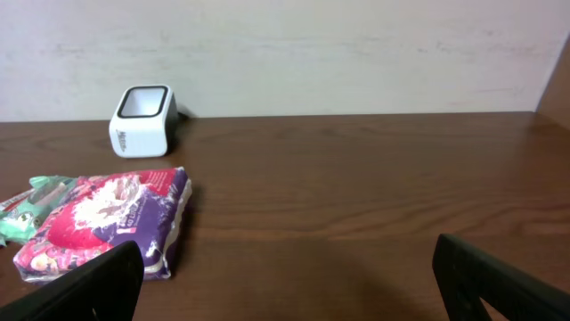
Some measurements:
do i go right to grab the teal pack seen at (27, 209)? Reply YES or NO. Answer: NO
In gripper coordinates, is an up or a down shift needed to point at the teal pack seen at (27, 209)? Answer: down
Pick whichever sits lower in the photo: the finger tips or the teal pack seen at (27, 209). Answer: the finger tips
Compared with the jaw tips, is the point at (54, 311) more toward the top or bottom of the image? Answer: bottom
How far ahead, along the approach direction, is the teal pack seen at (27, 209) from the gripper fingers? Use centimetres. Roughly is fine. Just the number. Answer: 17
